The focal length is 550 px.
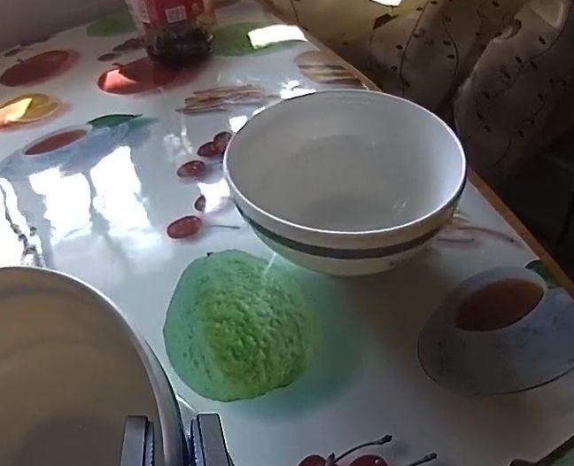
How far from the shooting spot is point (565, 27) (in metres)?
0.483

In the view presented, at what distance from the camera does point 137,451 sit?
0.095m

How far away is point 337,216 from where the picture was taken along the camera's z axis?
281 mm

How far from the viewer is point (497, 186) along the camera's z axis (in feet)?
1.952

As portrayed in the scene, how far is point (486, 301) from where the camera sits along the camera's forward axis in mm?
252

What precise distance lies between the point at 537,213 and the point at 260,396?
0.558m

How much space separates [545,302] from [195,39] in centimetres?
36.5

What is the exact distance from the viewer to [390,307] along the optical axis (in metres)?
0.254

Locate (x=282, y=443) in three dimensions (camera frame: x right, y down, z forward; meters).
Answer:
(0.000, 0.083, 0.206)

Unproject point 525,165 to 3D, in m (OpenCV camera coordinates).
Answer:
(0.285, -0.083, 0.599)

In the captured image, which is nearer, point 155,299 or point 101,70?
point 155,299

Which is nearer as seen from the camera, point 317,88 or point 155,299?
point 155,299

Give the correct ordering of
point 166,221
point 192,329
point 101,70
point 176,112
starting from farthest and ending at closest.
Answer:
point 101,70 > point 176,112 > point 166,221 > point 192,329

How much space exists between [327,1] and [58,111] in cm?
32.8

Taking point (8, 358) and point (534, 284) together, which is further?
point (534, 284)

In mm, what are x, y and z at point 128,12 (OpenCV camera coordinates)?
(-186, -283, 630)

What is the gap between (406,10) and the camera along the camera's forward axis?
1.825 feet

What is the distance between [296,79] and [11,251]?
0.252 metres

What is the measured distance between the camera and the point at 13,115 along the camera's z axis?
1.474 ft

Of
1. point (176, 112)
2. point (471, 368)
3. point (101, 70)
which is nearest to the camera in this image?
point (471, 368)

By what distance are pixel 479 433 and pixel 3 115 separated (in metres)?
0.464

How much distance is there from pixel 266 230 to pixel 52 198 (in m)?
0.190

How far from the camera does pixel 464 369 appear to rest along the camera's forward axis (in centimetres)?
22.6
